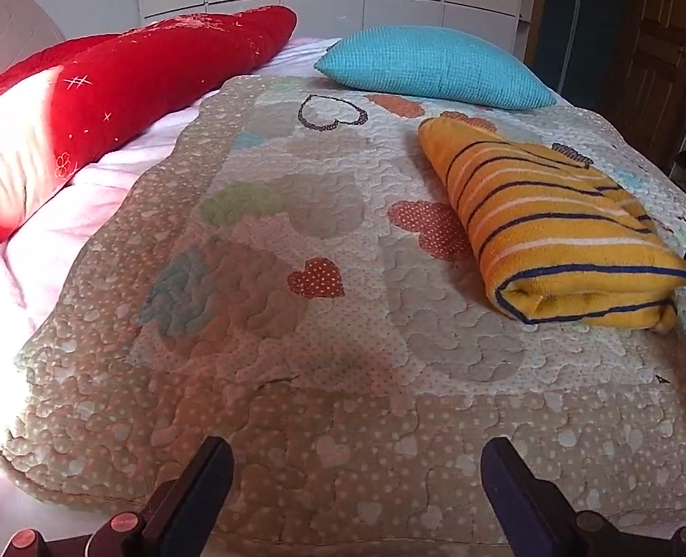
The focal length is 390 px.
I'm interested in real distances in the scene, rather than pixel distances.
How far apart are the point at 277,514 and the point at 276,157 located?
399 mm

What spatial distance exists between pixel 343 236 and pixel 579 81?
342.4 cm

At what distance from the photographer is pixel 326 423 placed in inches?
7.64

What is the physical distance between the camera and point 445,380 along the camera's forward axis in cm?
21.4

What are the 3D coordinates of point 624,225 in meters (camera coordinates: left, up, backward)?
(-0.210, 0.049, -0.237)

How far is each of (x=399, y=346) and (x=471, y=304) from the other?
2.65 inches

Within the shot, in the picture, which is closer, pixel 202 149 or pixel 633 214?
pixel 633 214

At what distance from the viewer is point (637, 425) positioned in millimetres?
187

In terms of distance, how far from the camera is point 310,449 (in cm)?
18.2

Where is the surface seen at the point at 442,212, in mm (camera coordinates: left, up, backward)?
(-93, 64, -356)

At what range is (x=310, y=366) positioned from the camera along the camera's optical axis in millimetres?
224

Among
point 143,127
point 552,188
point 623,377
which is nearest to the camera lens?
point 623,377

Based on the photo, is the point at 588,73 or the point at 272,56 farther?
the point at 588,73

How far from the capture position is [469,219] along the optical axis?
286 mm

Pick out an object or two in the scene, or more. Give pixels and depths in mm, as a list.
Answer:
- small yellow sweater (559,228): 232 mm
- turquoise pillow (432,67): 592 mm
- red duvet (66,115): 382 mm
- quilt (336,368): 223 mm

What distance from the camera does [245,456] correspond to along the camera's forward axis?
0.176m

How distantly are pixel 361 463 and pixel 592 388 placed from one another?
0.158 m

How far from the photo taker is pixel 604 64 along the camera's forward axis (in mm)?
2382
